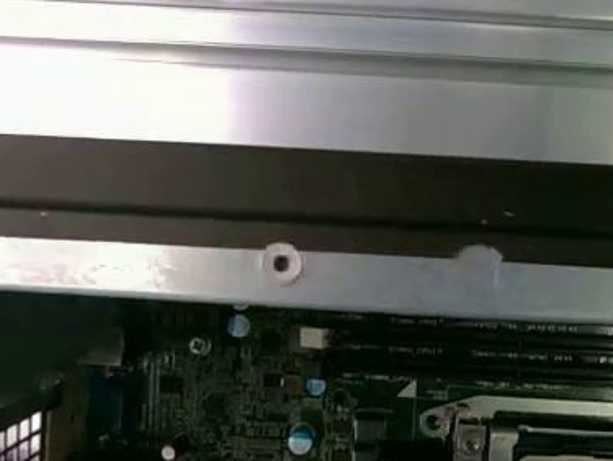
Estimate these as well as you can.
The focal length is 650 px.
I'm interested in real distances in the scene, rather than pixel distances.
Pixel x=584, y=401 and pixel x=416, y=185 sit about 174 mm from each other.
The photo places pixel x=584, y=401 at a depth of 213 mm.
A string stretched from pixel x=378, y=110 to pixel x=100, y=36 would measure 112 mm.
In camera coordinates, pixel x=164, y=53 has a depth of 255 mm.
The z-distance from the camera to pixel x=378, y=110 is 248 mm.
